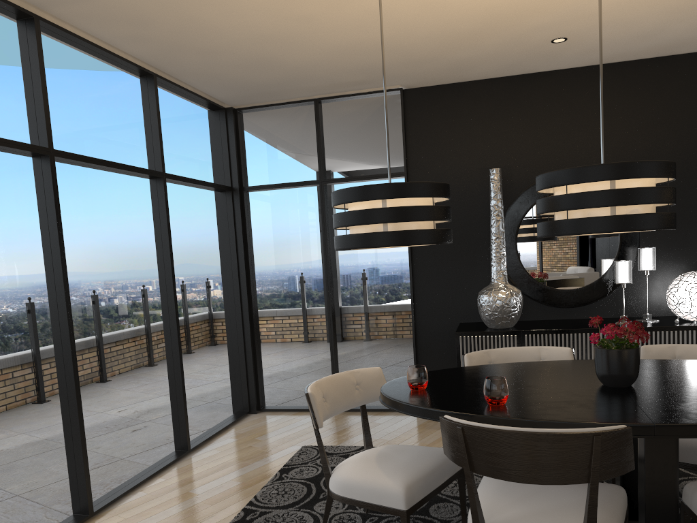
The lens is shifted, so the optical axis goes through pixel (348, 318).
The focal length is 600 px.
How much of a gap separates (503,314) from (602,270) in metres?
0.97

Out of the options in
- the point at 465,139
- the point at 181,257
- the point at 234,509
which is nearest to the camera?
the point at 234,509

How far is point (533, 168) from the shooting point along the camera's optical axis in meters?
4.83

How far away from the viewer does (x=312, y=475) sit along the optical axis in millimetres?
3815

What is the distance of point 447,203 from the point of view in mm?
5017

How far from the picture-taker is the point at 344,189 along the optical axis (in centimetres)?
256

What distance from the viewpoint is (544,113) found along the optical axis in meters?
4.76

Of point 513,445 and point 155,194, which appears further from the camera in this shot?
point 155,194

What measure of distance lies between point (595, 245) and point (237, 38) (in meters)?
3.08

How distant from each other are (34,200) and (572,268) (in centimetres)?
384

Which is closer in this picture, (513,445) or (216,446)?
(513,445)

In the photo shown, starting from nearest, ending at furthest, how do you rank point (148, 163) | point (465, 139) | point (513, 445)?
1. point (513, 445)
2. point (148, 163)
3. point (465, 139)

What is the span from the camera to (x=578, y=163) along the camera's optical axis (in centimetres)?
474

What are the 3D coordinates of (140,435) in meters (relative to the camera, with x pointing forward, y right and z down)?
(3.97, -1.37, 0.77)

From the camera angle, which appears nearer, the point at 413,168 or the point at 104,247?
the point at 104,247

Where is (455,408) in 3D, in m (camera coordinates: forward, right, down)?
(2.36, 0.42, 0.35)

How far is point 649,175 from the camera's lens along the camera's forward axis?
2.25 m

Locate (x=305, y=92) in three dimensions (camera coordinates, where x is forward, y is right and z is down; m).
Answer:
(4.93, -0.35, -1.86)

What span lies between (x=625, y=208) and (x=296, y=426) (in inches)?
132

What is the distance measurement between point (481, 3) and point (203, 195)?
2.59 m

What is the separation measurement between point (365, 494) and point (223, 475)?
1668mm

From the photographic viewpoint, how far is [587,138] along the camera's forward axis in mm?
4707

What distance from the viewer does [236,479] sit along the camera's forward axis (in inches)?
153
